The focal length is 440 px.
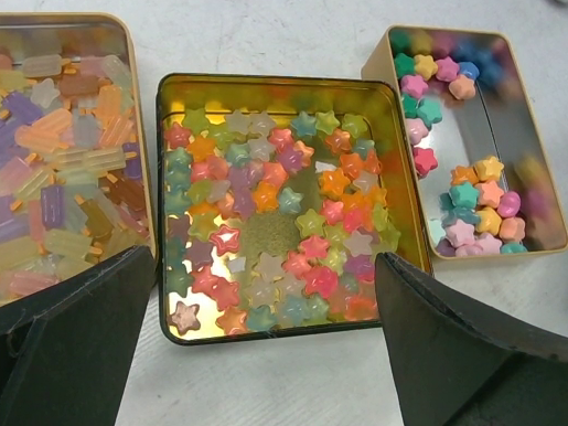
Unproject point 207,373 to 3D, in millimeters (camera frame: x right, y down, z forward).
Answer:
(-50, 104, 280)

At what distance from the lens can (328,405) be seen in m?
0.291

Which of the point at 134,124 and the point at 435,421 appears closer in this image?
the point at 435,421

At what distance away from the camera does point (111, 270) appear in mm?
118

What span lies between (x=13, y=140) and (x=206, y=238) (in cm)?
14.7

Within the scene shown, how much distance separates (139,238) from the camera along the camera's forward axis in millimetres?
282

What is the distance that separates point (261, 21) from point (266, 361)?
11.02 inches

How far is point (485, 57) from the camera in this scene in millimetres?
387

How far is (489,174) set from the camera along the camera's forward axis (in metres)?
0.355

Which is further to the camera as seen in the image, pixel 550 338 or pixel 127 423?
pixel 127 423

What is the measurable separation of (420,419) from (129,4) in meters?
0.369

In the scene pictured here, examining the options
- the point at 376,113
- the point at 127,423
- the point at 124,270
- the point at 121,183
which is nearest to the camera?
the point at 124,270

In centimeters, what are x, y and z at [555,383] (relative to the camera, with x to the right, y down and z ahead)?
(3.4, 2.1, 5.4)

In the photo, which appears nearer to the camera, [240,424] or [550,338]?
[550,338]

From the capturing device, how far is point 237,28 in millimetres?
368

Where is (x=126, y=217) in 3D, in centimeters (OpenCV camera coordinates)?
(-10.4, 0.3, 28.3)

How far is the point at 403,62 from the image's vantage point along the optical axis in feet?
1.225

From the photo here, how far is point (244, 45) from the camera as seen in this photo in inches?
14.34

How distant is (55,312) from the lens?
0.088 metres

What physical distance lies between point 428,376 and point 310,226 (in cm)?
22.1

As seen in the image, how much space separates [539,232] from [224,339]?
0.261 meters

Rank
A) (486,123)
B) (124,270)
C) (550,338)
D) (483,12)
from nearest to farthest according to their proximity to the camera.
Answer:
(550,338), (124,270), (486,123), (483,12)

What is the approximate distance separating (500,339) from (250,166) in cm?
25.8
